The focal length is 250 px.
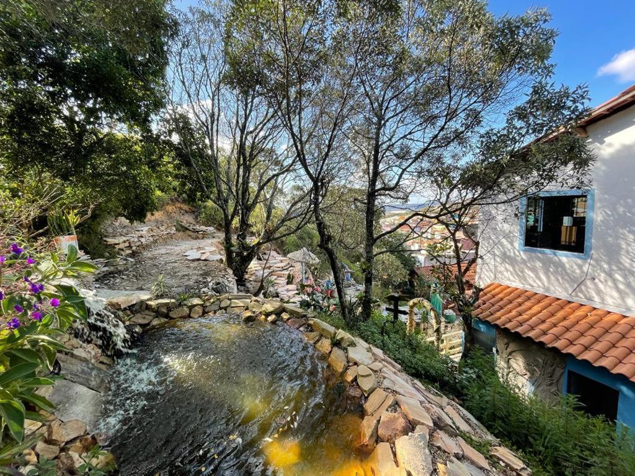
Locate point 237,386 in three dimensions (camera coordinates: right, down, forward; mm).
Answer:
(-951, 1759, 2922)

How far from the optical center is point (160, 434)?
224 centimetres

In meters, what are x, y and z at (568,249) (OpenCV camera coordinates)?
(5.00, 0.23, 4.91)

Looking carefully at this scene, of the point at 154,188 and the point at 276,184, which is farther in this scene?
the point at 276,184

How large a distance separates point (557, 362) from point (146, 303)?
296 inches

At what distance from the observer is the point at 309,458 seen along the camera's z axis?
207cm

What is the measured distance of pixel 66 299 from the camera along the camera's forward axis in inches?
59.9

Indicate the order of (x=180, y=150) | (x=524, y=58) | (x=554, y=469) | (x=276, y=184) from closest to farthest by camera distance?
(x=554, y=469)
(x=524, y=58)
(x=180, y=150)
(x=276, y=184)

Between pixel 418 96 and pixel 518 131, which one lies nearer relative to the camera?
pixel 518 131

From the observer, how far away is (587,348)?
12.4 feet

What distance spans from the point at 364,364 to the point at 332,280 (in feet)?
30.2

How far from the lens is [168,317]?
181 inches

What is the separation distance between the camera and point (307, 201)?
8.89 metres

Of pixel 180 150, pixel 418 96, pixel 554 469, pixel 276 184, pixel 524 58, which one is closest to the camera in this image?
pixel 554 469

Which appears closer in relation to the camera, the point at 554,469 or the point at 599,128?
the point at 554,469

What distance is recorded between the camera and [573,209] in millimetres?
4895

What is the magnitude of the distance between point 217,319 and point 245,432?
8.43 ft

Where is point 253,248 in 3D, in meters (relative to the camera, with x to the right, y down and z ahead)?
(-1.97, 0.34, 7.63)

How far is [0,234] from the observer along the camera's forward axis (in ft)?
8.60

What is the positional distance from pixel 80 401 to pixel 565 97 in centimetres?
726

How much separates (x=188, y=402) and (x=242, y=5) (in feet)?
17.3

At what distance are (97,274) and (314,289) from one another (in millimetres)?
5645

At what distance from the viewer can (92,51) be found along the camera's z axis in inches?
159
